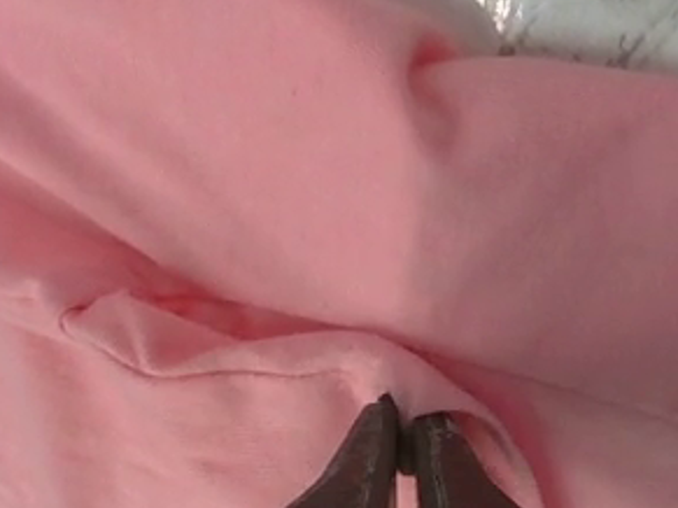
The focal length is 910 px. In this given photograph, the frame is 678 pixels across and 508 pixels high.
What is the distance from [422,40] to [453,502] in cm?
6.7

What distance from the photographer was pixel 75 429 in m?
0.214

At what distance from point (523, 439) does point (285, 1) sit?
0.079 meters

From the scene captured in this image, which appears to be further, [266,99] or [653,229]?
[266,99]

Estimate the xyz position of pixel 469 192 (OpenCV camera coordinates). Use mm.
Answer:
(20, -9, 135)

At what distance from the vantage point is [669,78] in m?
0.121

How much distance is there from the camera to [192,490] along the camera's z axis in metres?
0.202

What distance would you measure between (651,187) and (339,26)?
5.1 centimetres

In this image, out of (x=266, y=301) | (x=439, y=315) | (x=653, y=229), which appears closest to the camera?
(x=653, y=229)

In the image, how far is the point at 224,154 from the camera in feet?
0.521

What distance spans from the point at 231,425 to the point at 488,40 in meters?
0.093

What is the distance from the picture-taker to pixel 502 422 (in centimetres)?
14.9

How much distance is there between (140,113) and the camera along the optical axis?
0.165 meters

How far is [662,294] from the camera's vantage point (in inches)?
5.05

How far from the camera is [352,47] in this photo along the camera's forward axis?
13.5cm

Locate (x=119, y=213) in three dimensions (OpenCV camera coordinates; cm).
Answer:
(-4.1, -0.8, 17.7)

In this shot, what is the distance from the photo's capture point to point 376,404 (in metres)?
0.150

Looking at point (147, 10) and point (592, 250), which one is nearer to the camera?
point (592, 250)

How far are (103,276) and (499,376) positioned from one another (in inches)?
3.22

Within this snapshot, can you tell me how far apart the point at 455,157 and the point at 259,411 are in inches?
2.79

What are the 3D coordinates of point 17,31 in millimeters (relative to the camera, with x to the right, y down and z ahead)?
(-58, -40, 172)

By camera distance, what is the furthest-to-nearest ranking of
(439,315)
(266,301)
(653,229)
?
(266,301)
(439,315)
(653,229)

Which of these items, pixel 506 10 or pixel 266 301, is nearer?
pixel 506 10
